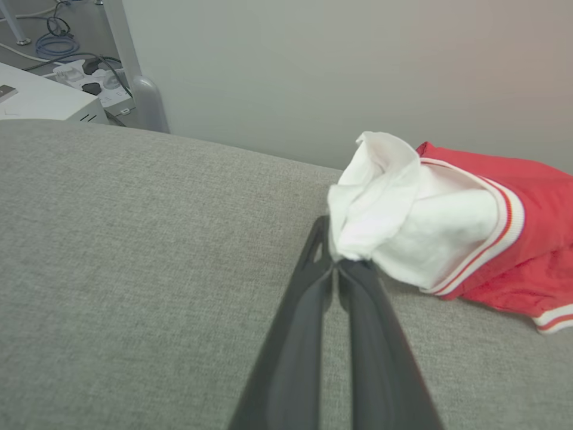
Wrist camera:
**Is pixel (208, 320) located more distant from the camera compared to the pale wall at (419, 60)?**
No

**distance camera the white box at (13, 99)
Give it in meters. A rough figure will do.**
About 0.51 m

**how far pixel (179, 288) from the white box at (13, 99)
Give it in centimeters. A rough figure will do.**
About 58 cm

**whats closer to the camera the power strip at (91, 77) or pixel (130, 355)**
Pixel (130, 355)

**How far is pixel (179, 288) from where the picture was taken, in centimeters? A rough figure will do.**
About 15 cm

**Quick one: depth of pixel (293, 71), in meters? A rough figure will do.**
About 0.38 m

